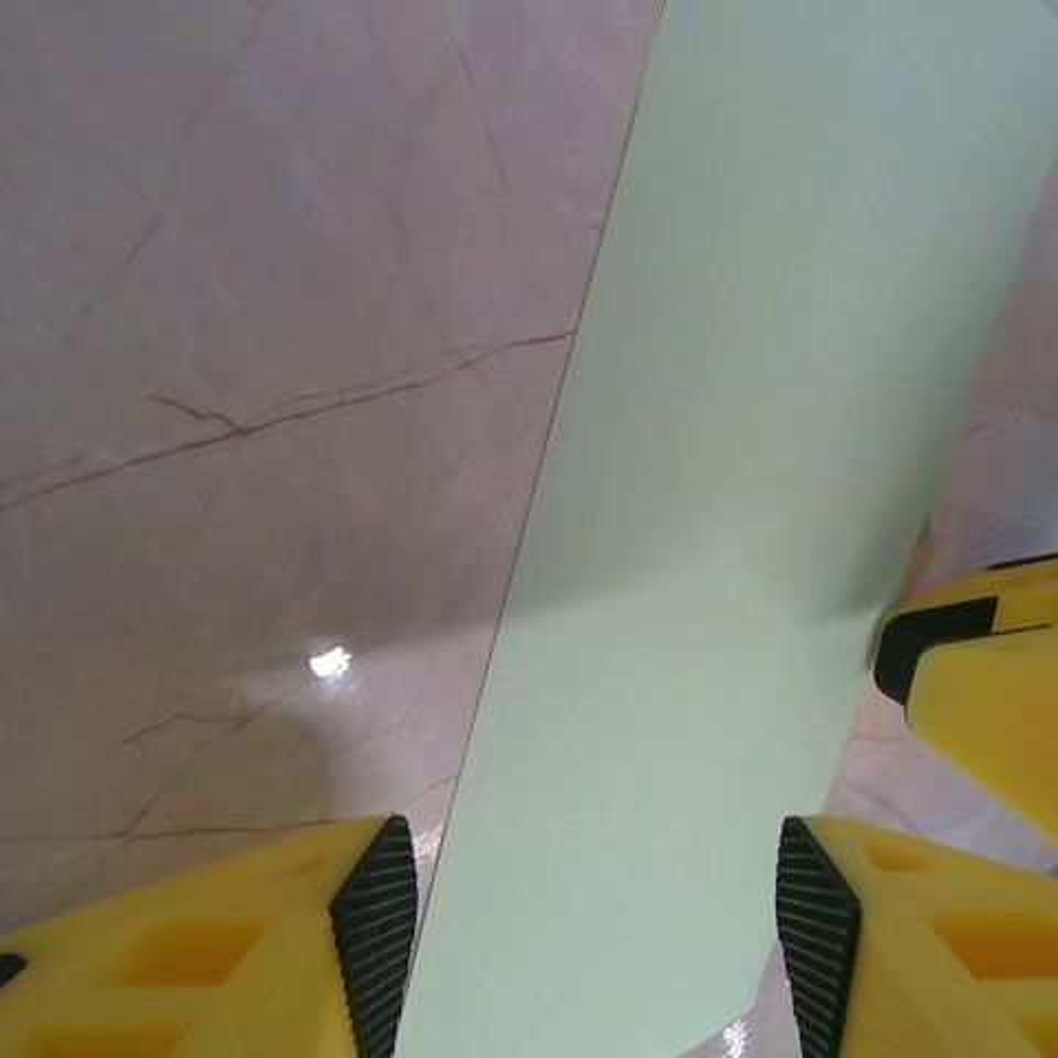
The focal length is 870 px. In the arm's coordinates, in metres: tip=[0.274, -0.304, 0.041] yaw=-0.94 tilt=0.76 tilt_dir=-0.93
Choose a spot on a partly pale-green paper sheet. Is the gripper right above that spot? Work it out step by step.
Partly pale-green paper sheet: pixel (836, 164)
Going straight down, the gripper lands at: (468, 759)
Offset right in the picture ~ 0.063 m
Offset up in the picture ~ 0.066 m
Picture right, in the arm's axes = (cos(yaw), sin(yaw)) = (cos(-0.94), sin(-0.94)) = (0.590, -0.808)
Picture up, in the arm's axes = (-sin(yaw), cos(yaw)) = (0.808, 0.590)
Move = offset right * picture right + offset up * picture up = 0.063 * (0.590, -0.808) + 0.066 * (0.808, 0.590) = (0.090, -0.012) m
Target = tip + move = (0.274, -0.304) + (0.090, -0.012) = (0.364, -0.316) m
Length of the move = sqrt(0.090**2 + (-0.012)**2) = 0.091 m
Lined up (within 0.02 m)? 0.091 >= 0.02, so no
